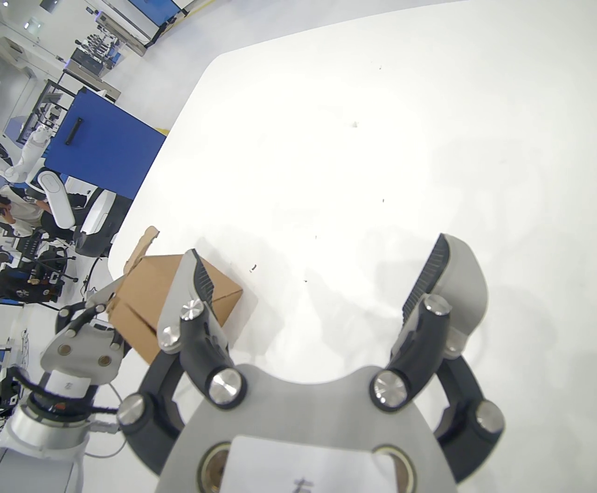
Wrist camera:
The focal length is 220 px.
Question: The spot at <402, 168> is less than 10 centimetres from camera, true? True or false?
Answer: false

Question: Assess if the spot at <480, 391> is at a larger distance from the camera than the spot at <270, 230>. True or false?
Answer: false

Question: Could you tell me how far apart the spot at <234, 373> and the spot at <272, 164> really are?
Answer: 29.2 centimetres

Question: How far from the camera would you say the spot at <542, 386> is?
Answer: 12.6 centimetres

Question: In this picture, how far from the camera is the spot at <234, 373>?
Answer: 6.1 centimetres

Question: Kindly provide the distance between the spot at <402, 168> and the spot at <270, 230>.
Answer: 16.0 centimetres

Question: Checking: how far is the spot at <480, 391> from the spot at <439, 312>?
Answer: 2.9 centimetres

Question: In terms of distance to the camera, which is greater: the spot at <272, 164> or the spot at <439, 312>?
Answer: the spot at <272, 164>

